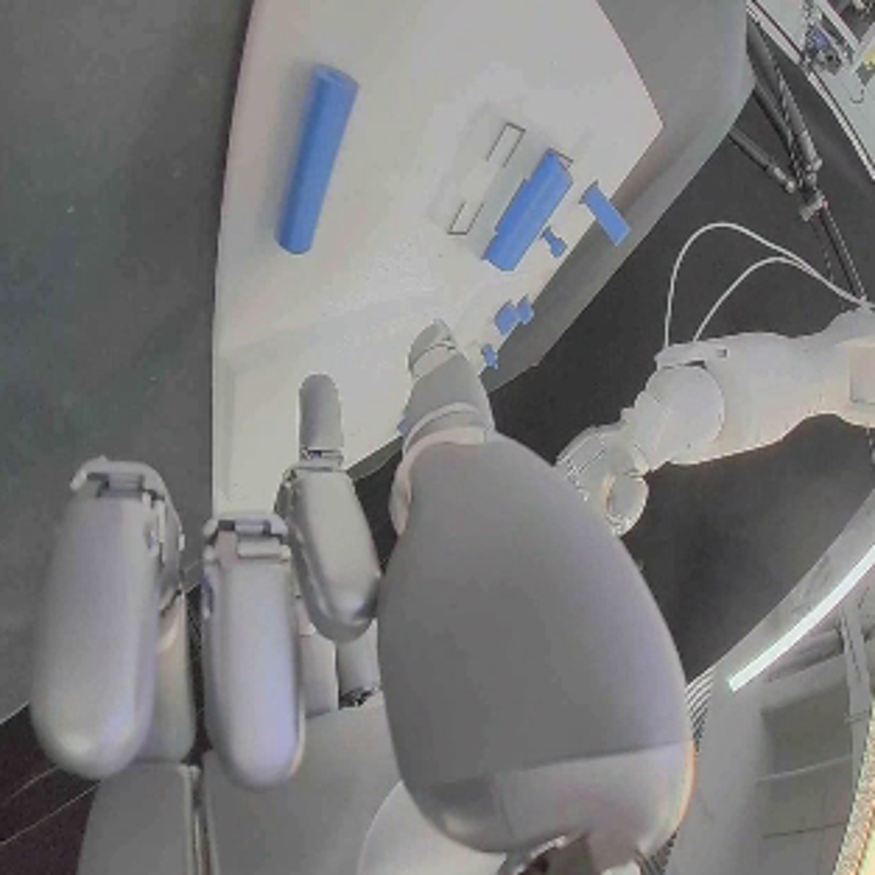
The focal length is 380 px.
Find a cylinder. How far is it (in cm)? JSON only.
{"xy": [526, 211], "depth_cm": 17.6}
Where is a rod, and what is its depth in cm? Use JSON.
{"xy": [317, 157], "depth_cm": 9.4}
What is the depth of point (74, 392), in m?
0.11
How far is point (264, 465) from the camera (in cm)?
26.8
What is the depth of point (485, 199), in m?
0.17
